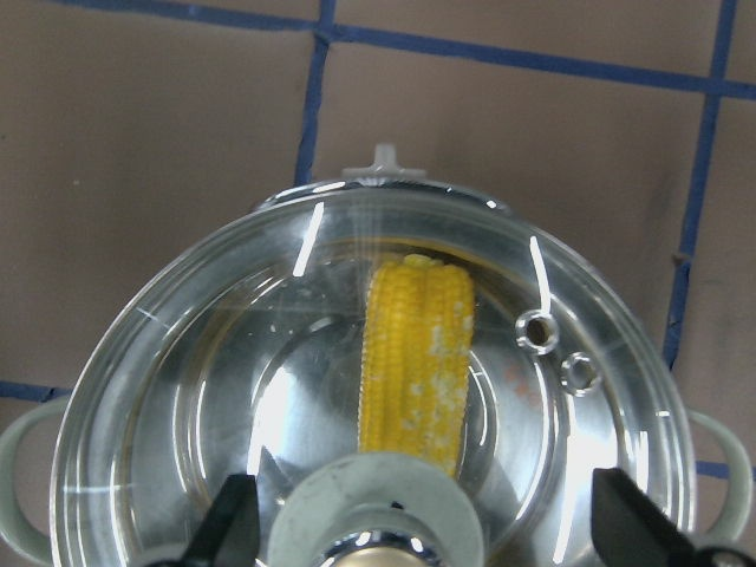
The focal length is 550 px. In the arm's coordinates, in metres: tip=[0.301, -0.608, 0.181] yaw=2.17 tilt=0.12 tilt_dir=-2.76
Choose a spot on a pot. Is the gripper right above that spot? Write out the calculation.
Pot: at (225, 375)
Spot straight below the gripper: (416, 462)
Error right in the picture ≈ -0.089 m
Error up in the picture ≈ 0.013 m
Picture right, in the arm's axes = (cos(yaw), sin(yaw)) = (cos(2.17), sin(2.17)) = (-0.564, 0.826)
Picture up, in the arm's axes = (-sin(yaw), cos(yaw)) = (-0.826, -0.564)
Move = error right × picture right + error up × picture up = -0.089 × (-0.564, 0.826) + 0.013 × (-0.826, -0.564) = (0.039, -0.081) m
Target = tip + move = (0.301, -0.608) + (0.039, -0.081) = (0.340, -0.689) m
Distance to move = √(0.039² + (-0.081)²) = 0.090 m
Lined up (within 0.02 m)? 0.090 ≥ 0.02, so no
